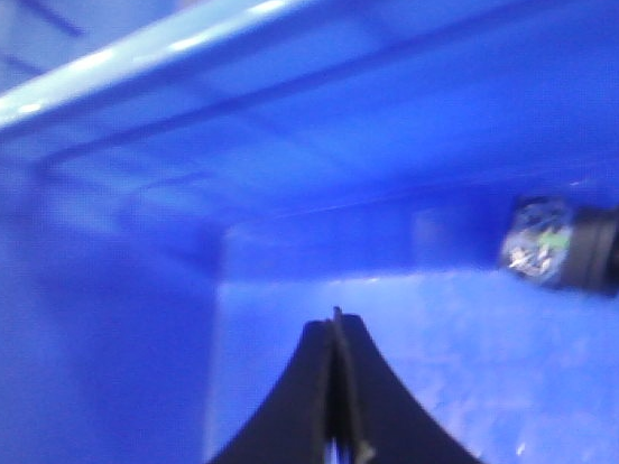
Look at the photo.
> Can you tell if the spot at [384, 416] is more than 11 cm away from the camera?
no
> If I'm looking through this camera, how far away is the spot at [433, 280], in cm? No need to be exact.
28
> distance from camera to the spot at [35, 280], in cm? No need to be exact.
27
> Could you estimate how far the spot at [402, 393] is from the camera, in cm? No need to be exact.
8
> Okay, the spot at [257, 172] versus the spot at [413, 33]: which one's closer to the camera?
spot at [413, 33]
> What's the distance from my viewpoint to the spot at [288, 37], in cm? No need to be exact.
16
